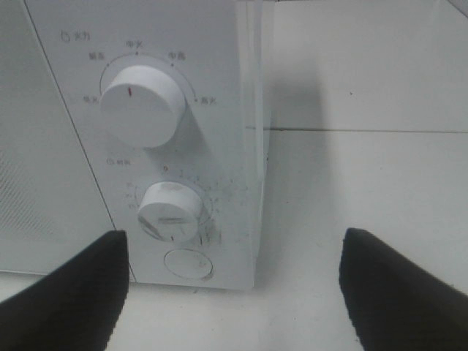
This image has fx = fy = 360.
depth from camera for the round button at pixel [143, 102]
About 0.167 metres from the camera.

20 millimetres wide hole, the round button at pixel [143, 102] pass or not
no

